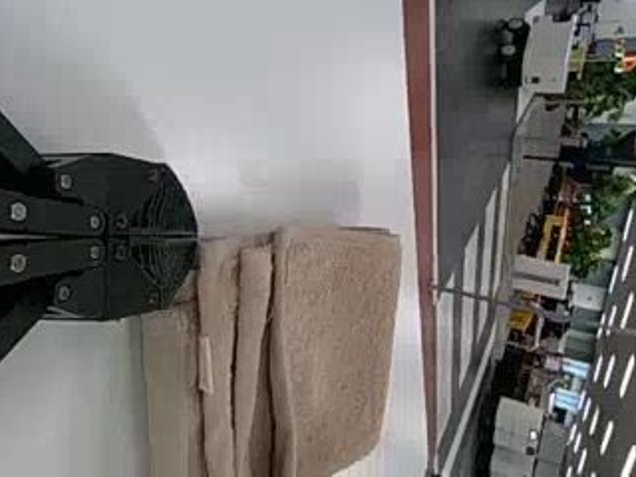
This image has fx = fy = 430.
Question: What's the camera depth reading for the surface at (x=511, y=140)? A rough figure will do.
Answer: Around 5.9 m.

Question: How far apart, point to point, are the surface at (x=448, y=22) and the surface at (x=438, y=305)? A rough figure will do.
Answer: Around 2.4 m.

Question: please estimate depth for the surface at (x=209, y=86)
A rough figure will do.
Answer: Around 0.2 m.

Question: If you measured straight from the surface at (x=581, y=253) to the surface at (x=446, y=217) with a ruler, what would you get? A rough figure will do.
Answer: Around 6.9 m.

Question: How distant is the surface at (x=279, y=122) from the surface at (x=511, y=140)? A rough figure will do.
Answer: Around 6.4 m.

